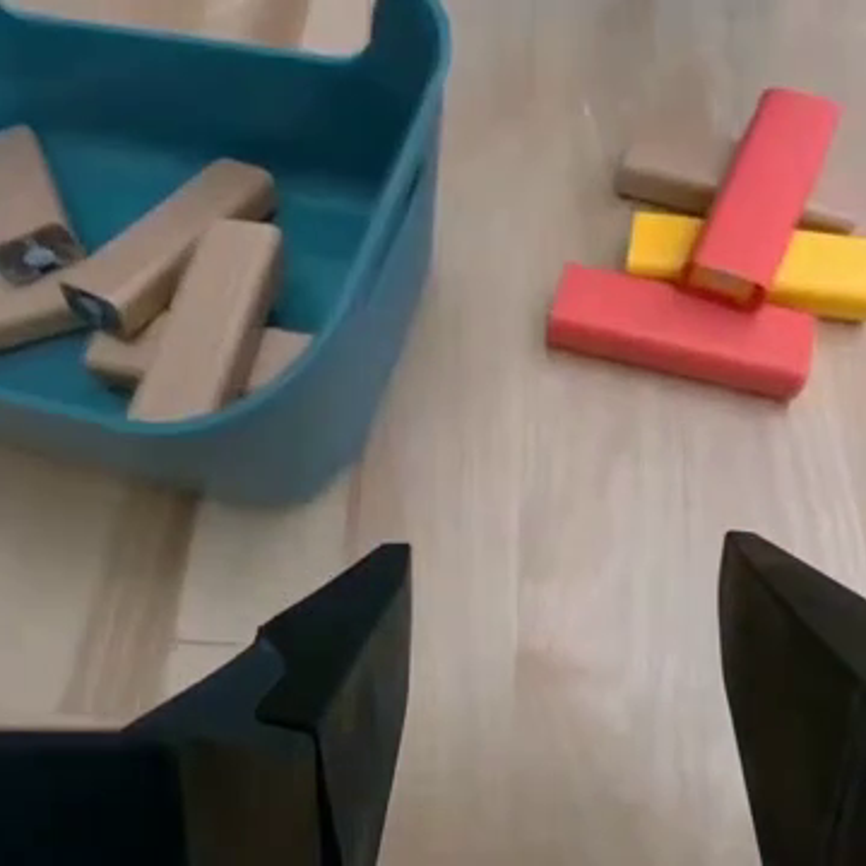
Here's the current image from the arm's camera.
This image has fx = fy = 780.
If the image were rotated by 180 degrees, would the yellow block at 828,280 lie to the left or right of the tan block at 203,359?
left
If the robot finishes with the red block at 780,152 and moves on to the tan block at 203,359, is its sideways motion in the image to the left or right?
left
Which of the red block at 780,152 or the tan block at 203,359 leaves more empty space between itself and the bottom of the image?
the red block
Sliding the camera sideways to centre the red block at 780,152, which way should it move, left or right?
right
